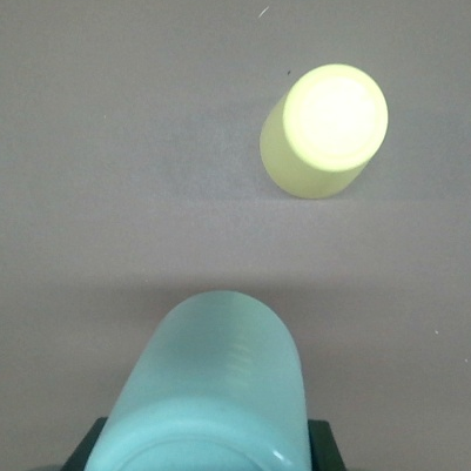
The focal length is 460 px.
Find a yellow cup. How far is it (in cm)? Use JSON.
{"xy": [325, 129], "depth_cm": 24.1}
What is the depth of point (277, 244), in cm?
33.0
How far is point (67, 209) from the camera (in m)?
0.325
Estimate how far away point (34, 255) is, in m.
0.329
